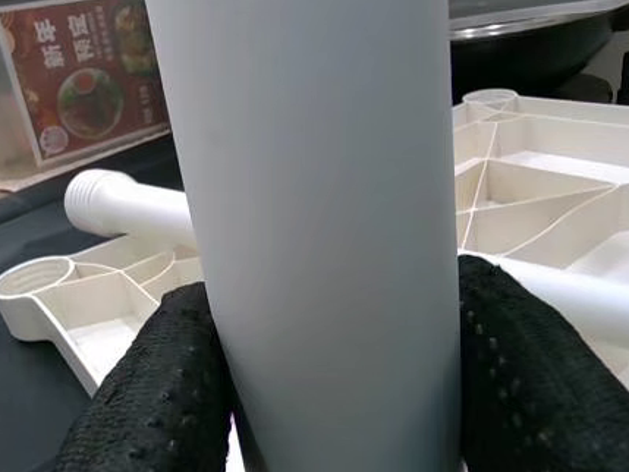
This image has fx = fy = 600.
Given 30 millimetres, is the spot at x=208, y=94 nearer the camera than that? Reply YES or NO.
NO
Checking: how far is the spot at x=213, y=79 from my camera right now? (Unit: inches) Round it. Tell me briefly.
In this image, the depth of the spot at x=213, y=79 is roughly 3 inches.
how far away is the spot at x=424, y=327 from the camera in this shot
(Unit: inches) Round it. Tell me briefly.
The camera sees the spot at x=424, y=327 at a depth of 3 inches.
